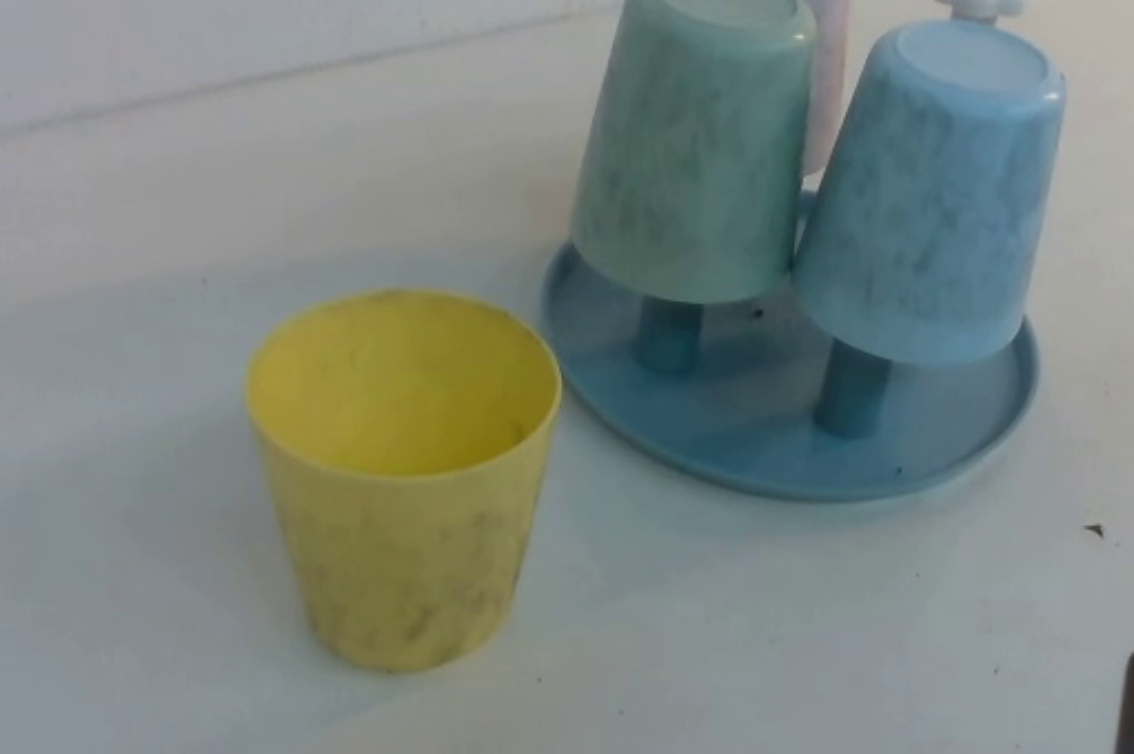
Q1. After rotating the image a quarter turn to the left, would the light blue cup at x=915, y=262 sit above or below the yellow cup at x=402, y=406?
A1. Above.

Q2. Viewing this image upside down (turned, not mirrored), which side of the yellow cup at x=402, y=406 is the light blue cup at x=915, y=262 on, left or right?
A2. Left.

